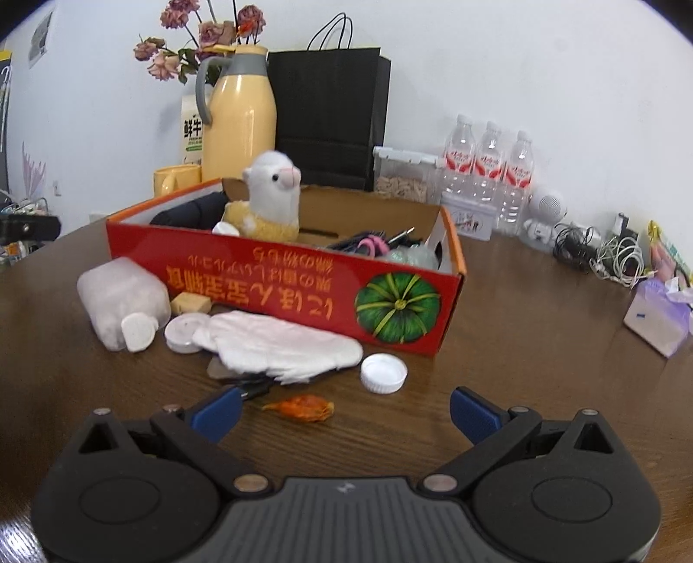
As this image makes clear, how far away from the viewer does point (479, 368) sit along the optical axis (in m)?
0.234

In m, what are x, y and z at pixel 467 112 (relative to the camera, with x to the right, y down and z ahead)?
(0.246, -0.412, 0.537)

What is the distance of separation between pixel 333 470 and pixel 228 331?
0.111 m

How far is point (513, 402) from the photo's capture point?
0.204 meters

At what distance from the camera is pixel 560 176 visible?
0.532 meters

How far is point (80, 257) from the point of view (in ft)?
1.082

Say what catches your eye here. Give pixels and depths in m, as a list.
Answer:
- white cap [384,373]: 0.207 m
- orange scrap [303,407]: 0.172 m
- red box [303,286]: 0.228 m

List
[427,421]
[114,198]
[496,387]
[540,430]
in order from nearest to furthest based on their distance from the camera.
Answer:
[540,430], [427,421], [496,387], [114,198]

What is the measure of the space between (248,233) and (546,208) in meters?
0.547

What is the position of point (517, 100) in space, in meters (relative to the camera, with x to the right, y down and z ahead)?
(0.347, -0.435, 0.486)

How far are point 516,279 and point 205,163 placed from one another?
546mm

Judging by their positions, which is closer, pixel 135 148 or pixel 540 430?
pixel 540 430

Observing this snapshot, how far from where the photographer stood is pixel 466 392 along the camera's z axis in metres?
0.120

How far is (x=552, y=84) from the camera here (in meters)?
0.438

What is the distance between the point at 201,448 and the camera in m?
0.066

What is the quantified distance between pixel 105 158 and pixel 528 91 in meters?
1.364

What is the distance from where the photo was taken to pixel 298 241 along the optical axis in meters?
0.412

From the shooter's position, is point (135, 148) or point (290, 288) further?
point (135, 148)
